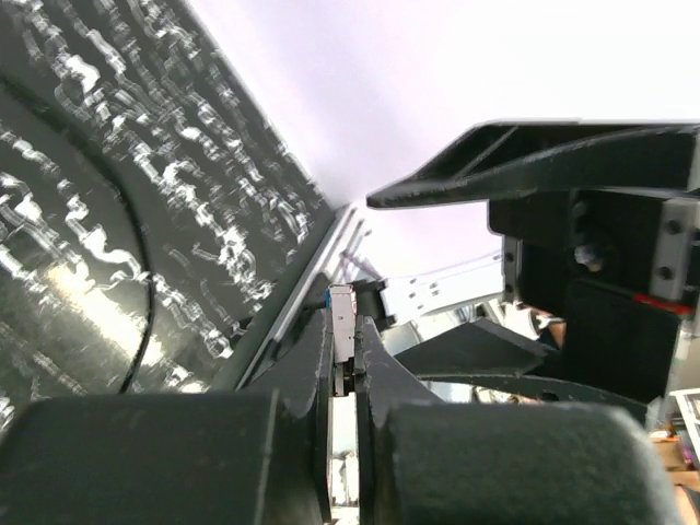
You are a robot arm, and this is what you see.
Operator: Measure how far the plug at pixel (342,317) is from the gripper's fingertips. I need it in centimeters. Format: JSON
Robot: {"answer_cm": 0.8}
